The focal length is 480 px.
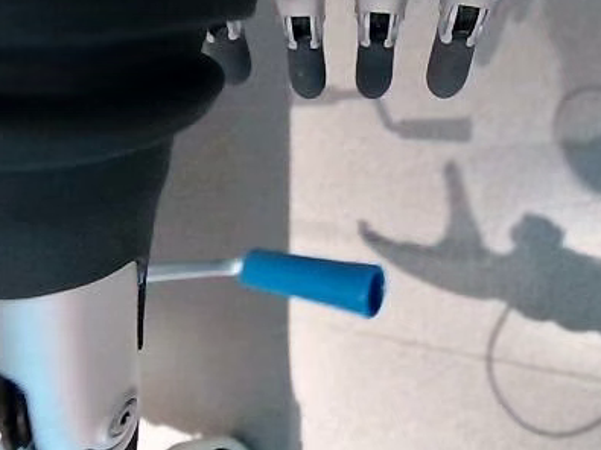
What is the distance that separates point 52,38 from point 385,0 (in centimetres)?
14.8

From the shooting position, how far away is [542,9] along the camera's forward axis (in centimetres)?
47.2

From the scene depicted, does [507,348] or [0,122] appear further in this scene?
[507,348]

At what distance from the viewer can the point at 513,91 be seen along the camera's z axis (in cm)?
49.2

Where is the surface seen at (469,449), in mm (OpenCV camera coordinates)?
(189, 250, 547)

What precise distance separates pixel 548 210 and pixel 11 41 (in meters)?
0.526

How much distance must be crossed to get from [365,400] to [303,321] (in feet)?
0.401

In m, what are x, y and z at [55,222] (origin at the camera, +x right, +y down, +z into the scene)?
(-0.037, 0.000, 0.076)

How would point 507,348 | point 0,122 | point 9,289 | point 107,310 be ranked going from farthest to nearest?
point 507,348, point 107,310, point 9,289, point 0,122

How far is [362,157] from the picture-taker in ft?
1.892

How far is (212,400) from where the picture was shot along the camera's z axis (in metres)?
0.714

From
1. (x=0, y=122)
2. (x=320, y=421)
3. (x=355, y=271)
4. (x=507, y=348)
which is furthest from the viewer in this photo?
(x=320, y=421)

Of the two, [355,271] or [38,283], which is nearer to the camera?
[38,283]

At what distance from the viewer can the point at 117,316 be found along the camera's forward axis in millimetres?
147

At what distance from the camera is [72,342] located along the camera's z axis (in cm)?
14.0

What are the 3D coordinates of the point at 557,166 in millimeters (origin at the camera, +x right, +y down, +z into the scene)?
(263, -60, 480)

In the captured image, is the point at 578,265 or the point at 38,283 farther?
the point at 578,265

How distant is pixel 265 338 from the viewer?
2.181 feet

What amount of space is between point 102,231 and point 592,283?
0.517 metres

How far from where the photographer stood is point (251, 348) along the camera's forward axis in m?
0.676

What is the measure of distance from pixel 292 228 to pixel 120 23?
584 millimetres

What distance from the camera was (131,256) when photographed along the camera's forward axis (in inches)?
3.48

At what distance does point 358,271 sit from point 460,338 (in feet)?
1.112
